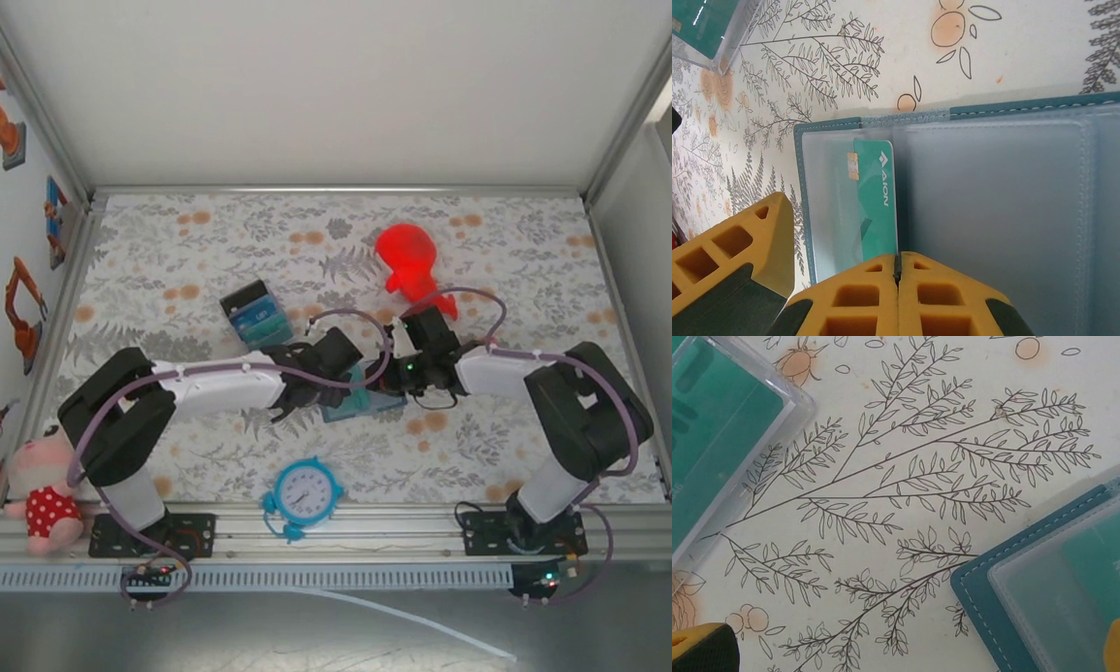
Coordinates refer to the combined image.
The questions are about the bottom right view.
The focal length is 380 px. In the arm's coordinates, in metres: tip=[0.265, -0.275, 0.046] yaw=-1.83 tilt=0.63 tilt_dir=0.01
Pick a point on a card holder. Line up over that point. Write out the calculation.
Card holder: at (1023, 595)
Going straight down, the gripper lands at: (943, 617)
Gap right in the picture ≈ 0.027 m
Gap up in the picture ≈ 0.008 m
Picture right, in the arm's axes = (cos(yaw), sin(yaw)) = (cos(-1.83), sin(-1.83)) = (-0.256, -0.967)
Picture up, in the arm's axes = (-sin(yaw), cos(yaw)) = (0.967, -0.256)
Move = gap right × picture right + gap up × picture up = 0.027 × (-0.256, -0.967) + 0.008 × (0.967, -0.256) = (0.001, -0.028) m
New position = tip + move = (0.265, -0.275) + (0.001, -0.028) = (0.266, -0.303) m
Distance to move = √(0.001² + (-0.028)²) = 0.028 m
Lined up already (within 0.02 m)? 0.028 ≥ 0.02, so no
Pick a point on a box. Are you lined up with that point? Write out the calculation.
Box: at (683, 429)
Going straight down, the gripper lands at: (943, 617)
Gap right in the picture ≈ -0.082 m
Gap up in the picture ≈ 0.065 m
Picture right, in the arm's axes = (cos(yaw), sin(yaw)) = (cos(-1.83), sin(-1.83)) = (-0.256, -0.967)
Picture up, in the arm's axes = (-sin(yaw), cos(yaw)) = (0.967, -0.256)
Move = gap right × picture right + gap up × picture up = -0.082 × (-0.256, -0.967) + 0.065 × (0.967, -0.256) = (0.084, 0.063) m
New position = tip + move = (0.265, -0.275) + (0.084, 0.063) = (0.349, -0.212) m
Distance to move = √(0.084² + 0.063²) = 0.105 m
Lined up (within 0.02 m)? 0.105 ≥ 0.02, so no
